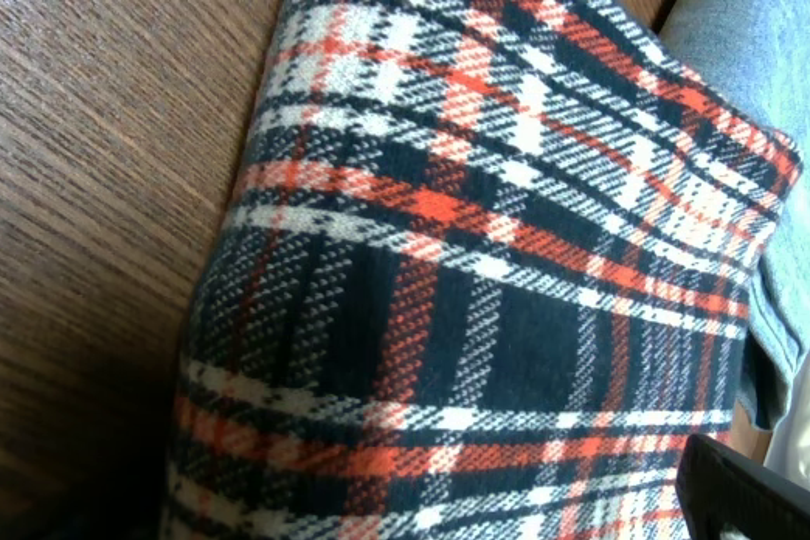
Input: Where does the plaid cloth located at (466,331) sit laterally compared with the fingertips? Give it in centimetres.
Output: Right by 0.6 cm.
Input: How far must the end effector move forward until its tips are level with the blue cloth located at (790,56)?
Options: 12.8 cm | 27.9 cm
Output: 12.8 cm
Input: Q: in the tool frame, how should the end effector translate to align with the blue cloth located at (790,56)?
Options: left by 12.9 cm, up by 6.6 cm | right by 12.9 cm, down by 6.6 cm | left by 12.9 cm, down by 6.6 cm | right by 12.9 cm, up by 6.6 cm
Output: right by 12.9 cm, up by 6.6 cm
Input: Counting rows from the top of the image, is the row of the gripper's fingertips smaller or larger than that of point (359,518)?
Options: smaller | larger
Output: smaller
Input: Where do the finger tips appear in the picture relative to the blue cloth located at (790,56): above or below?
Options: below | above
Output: below
